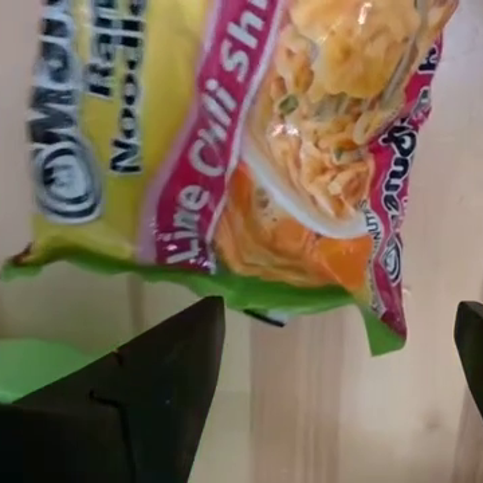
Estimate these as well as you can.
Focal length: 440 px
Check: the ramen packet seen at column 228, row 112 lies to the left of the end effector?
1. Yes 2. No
1. Yes
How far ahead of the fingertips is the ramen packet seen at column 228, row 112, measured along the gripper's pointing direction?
0.3 in.
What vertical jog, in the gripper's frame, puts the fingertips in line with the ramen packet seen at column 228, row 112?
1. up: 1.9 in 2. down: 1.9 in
1. up: 1.9 in
